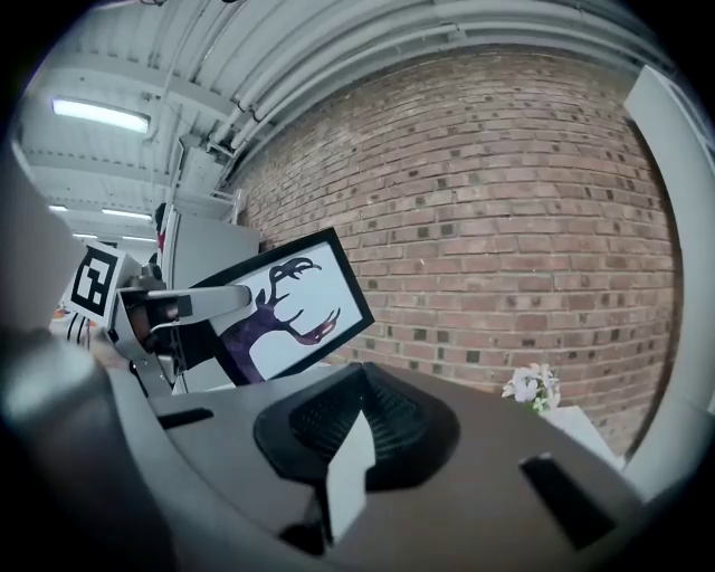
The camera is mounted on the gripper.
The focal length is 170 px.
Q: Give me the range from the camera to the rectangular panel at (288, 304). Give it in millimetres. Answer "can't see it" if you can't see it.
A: Roughly 187 mm.
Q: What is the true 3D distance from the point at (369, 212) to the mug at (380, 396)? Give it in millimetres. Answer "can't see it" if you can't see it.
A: can't see it
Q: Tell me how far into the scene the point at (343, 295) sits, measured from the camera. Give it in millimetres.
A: I'd estimate 220 mm.
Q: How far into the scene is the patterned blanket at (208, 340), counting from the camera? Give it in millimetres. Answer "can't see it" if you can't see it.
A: can't see it
